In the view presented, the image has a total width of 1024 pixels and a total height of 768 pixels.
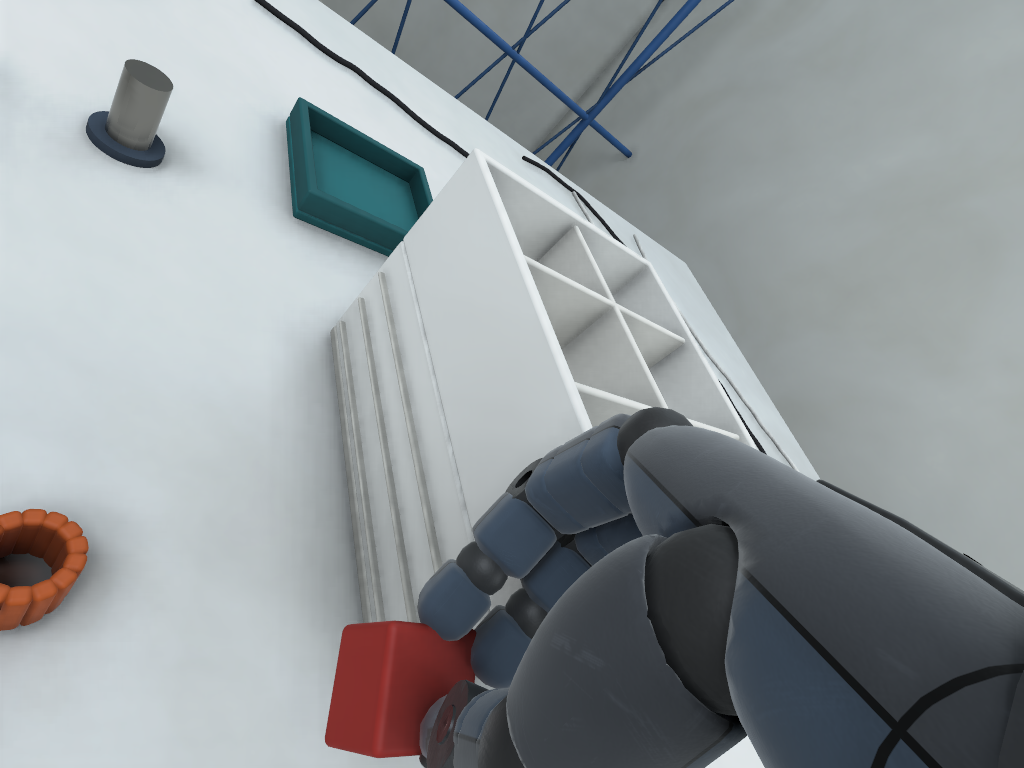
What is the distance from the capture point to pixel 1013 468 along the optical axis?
0.996 metres

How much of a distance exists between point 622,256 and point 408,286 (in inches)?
6.13

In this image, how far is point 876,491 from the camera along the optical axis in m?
1.140

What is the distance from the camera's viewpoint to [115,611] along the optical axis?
0.203m

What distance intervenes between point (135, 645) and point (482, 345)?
0.578 feet

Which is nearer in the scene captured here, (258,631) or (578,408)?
(578,408)

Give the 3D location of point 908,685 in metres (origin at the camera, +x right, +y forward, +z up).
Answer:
(0.032, 0.043, -0.024)

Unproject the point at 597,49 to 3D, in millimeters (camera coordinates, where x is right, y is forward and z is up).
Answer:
(310, 1948, 1213)

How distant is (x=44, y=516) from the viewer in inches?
7.16

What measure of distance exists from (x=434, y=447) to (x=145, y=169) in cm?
26.6

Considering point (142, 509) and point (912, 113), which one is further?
point (912, 113)

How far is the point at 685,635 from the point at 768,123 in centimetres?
175.6

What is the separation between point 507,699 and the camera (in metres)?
0.083

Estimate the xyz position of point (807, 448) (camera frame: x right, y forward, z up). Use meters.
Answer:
(0.689, 1.253, -0.150)

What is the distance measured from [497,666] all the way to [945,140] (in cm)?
154.0

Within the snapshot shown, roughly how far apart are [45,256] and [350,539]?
0.667ft

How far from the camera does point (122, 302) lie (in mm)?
275

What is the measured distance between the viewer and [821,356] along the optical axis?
1.272 meters

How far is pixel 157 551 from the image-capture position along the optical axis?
0.731 ft

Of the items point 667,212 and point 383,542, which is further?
point 667,212

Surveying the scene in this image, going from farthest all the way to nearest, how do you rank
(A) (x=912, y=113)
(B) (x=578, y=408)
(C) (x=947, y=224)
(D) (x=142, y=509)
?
1. (A) (x=912, y=113)
2. (C) (x=947, y=224)
3. (D) (x=142, y=509)
4. (B) (x=578, y=408)

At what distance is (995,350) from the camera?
1049mm

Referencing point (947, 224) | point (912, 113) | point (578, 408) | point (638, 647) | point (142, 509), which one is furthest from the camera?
point (912, 113)
